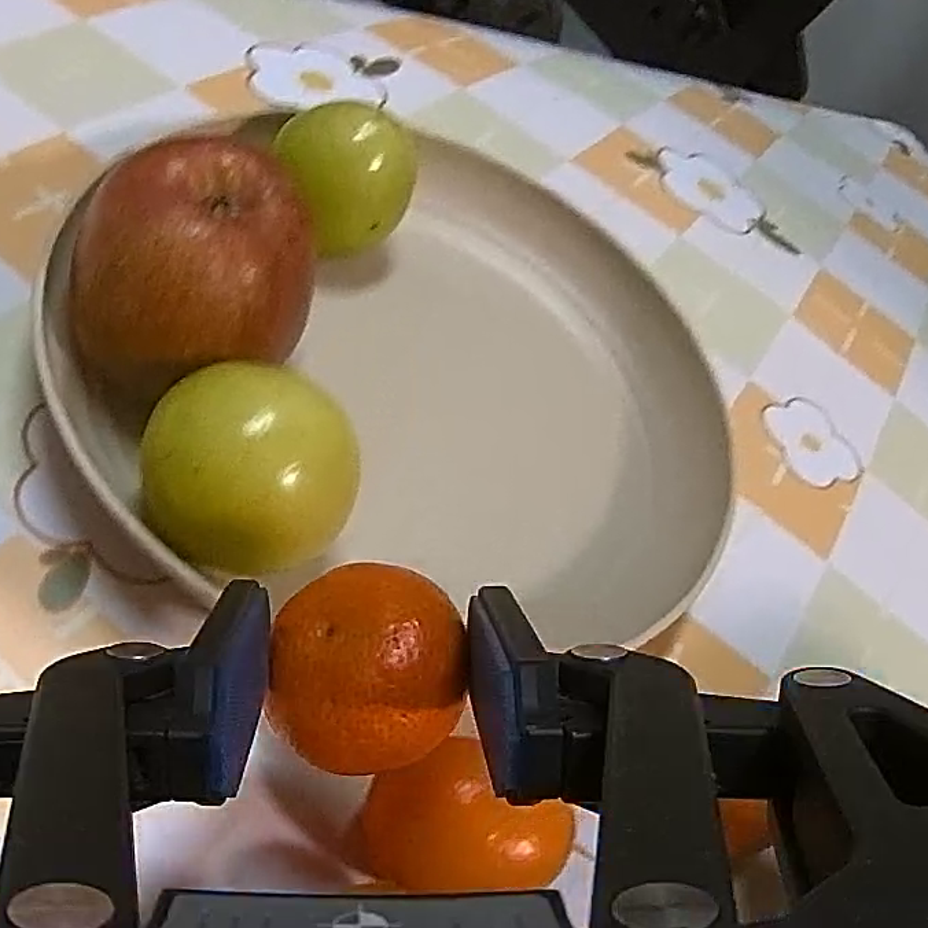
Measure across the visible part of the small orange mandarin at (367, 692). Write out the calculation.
Real span ≈ 3.2 cm
Opposite edges: (367, 563), (367, 776)
Span in the image = 776 − 563 = 213 px
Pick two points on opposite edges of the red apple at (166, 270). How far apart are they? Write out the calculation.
Real span ≈ 6.1 cm
Opposite edges: (67, 306), (310, 219)
Span in the image = √((310 − 67)² + (306 − 219)²) = 258 px
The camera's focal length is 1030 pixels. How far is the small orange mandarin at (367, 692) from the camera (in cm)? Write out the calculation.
Depth = focal length × real span / span in the image = 1030 × 3.2 / 213 = 15.5 cm
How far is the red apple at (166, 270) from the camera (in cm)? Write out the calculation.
Depth = focal length × real span / span in the image = 1030 × 6.1 / 258 = 24.4 cm
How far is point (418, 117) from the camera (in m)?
0.397
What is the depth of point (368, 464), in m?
0.266
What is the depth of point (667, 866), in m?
0.065
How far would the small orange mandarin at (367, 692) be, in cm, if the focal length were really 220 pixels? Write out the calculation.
Depth = focal length × real span / span in the image = 220 × 3.2 / 213 = 3.3 cm
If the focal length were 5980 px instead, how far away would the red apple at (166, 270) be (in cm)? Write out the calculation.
Depth = focal length × real span / span in the image = 5980 × 6.1 / 258 = 141.4 cm
